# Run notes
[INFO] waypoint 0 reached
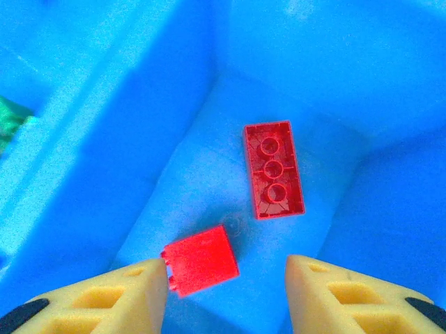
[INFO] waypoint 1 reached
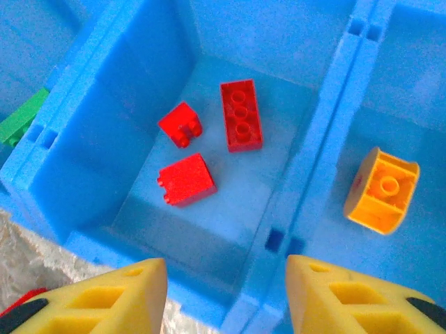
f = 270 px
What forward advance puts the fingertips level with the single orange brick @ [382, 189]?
10.4cm more.
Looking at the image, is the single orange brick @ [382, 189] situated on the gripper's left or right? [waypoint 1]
Right for the single orange brick @ [382, 189].
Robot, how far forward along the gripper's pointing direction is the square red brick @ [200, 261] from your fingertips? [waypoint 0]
The square red brick @ [200, 261]: 5.4cm.
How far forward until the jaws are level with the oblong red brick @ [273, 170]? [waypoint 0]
10.1cm along the approach axis.
